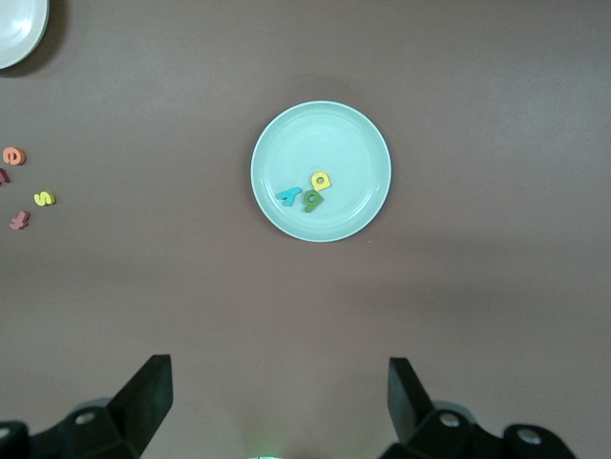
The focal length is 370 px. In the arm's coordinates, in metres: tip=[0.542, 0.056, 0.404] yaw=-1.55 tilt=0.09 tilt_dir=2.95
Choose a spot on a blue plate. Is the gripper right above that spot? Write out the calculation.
Blue plate: pixel (321, 136)
Going straight down, the gripper lands at: (303, 216)
Gap right in the image ~ 0.028 m
Gap up in the image ~ 0.116 m
Image right, in the arm's axes = (cos(yaw), sin(yaw)) = (cos(-1.55), sin(-1.55)) = (0.021, -1.000)
Image up, in the arm's axes = (-sin(yaw), cos(yaw)) = (1.000, 0.021)
Move = gap right * image right + gap up * image up = 0.028 * (0.021, -1.000) + 0.116 * (1.000, 0.021) = (0.117, -0.026) m
Target = tip + move = (0.542, 0.056) + (0.117, -0.026) = (0.659, 0.030) m
Length of the move = sqrt(0.117**2 + (-0.026)**2) = 0.120 m
Lined up (within 0.02 m)? 0.120 >= 0.02, so no
